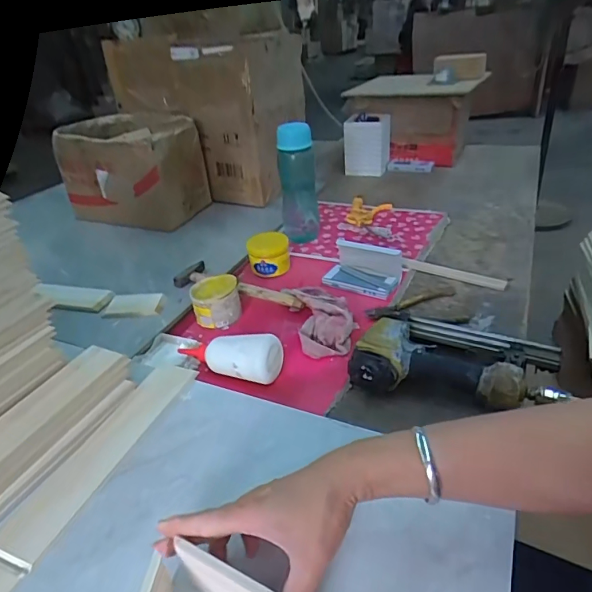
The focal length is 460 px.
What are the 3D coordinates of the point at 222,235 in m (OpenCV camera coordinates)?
(-0.160, -0.131, 0.990)

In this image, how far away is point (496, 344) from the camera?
595mm

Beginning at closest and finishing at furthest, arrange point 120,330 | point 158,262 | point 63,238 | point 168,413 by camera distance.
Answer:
point 168,413 → point 120,330 → point 158,262 → point 63,238

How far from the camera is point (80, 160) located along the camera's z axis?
1.062 metres

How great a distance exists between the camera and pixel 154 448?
518 mm

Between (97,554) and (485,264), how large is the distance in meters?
0.707

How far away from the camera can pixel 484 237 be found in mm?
917

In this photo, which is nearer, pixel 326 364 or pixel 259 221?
pixel 326 364

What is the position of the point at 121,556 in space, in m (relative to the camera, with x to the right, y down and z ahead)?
(-0.160, 0.239, 0.418)

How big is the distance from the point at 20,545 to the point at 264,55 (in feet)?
3.599

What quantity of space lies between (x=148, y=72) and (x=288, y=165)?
0.511 meters

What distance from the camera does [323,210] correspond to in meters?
1.143

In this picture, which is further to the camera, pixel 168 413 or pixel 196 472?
pixel 168 413

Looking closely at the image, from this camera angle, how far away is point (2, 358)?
0.522m

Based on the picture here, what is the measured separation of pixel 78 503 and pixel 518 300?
25.94 inches

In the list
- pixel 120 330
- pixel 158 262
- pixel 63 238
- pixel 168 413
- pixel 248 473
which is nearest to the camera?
pixel 248 473

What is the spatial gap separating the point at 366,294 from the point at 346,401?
0.244 metres

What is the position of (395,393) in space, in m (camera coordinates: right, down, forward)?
(0.122, 0.119, 0.561)

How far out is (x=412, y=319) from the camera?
660 mm

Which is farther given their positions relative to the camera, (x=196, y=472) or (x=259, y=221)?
(x=259, y=221)

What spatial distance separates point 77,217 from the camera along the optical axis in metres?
1.211

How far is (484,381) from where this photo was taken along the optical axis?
0.517 meters

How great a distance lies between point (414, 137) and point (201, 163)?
2.027 feet
